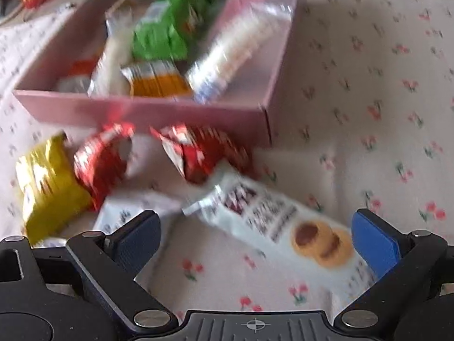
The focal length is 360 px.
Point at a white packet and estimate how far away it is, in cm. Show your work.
Position in the image: (260, 216)
Edges: (272, 255), (301, 204)
Span in pixels = √((301 − 272)² + (255 − 204)²) = 59 px
Physical span ≈ 3.3 cm
Distance from the camera = focal length × physical span / span in pixels = 360 × 3.3 / 59 = 20.1 cm
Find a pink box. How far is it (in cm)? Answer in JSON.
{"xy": [244, 111], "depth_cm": 22.3}
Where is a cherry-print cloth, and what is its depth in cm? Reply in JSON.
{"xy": [418, 113], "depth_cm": 25.1}
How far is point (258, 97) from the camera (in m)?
0.286
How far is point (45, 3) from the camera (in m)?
1.278
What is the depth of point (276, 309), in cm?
18.4
